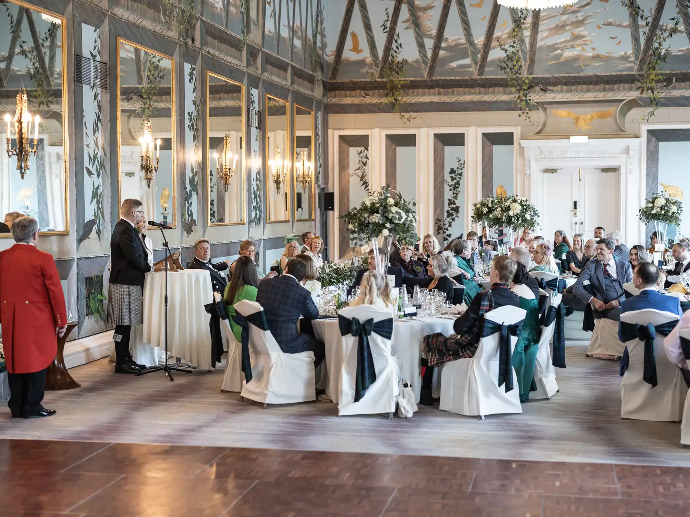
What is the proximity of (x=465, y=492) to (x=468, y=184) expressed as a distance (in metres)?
12.0

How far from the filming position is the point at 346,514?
4102 millimetres

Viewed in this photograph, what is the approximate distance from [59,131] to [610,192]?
1096 centimetres

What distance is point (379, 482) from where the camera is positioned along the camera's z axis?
15.0 ft

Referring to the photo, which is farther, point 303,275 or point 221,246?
point 221,246

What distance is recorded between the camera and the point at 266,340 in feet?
20.7

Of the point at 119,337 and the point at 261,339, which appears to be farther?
the point at 119,337

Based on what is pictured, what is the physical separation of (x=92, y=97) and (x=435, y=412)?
4917mm

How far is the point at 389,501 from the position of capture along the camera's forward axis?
428cm

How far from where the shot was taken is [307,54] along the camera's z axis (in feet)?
49.8

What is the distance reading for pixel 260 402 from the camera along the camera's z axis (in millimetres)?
6464

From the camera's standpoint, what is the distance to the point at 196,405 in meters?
6.51

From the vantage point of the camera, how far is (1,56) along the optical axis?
23.6 ft

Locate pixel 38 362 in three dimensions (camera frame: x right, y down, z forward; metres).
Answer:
(-2.21, 0.75, 5.93)

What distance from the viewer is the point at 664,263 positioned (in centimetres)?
1113

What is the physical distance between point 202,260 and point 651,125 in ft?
33.2

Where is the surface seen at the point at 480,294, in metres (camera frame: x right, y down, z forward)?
(0.97, 0.26, 5.86)

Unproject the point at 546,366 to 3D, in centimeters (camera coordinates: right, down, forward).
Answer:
(167, 89, 677)

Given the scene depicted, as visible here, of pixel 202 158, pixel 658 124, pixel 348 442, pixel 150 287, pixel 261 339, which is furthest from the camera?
pixel 658 124

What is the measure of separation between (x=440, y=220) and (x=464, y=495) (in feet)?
39.4

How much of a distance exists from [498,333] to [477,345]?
179 mm

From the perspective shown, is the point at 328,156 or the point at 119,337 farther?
the point at 328,156

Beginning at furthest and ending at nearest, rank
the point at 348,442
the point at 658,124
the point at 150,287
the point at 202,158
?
the point at 658,124, the point at 202,158, the point at 150,287, the point at 348,442
